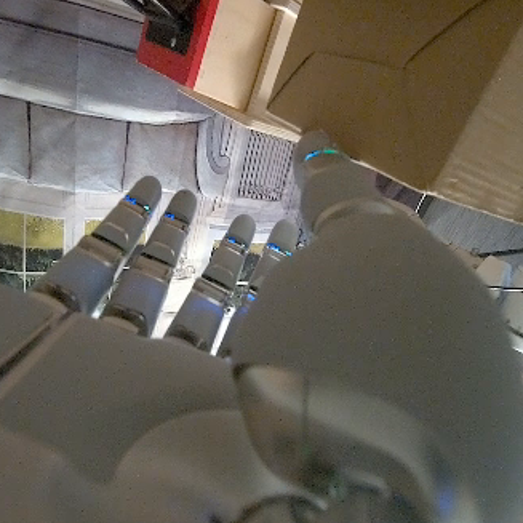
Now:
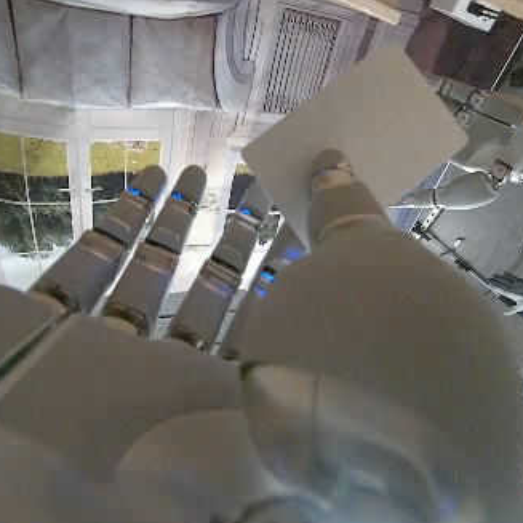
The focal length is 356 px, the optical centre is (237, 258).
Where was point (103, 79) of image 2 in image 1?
[101, 169]
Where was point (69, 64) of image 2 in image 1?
[73, 157]
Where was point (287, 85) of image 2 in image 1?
[257, 176]
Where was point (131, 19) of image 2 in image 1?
[128, 125]
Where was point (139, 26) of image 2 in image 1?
[135, 129]
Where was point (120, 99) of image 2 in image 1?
[115, 186]
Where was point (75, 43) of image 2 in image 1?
[80, 142]
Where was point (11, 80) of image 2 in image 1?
[22, 169]
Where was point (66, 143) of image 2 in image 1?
[64, 220]
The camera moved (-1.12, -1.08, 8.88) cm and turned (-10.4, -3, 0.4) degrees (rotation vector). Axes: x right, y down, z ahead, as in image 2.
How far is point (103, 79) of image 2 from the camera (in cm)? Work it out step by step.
In image 1: (101, 169)
Lens distortion: small, but non-square pixels can throw off triangulation
Depth ≈ 64.6 cm
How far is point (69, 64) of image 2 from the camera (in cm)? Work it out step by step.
In image 1: (73, 157)
Lens distortion: small, but non-square pixels can throw off triangulation
Depth ≈ 61.4 cm
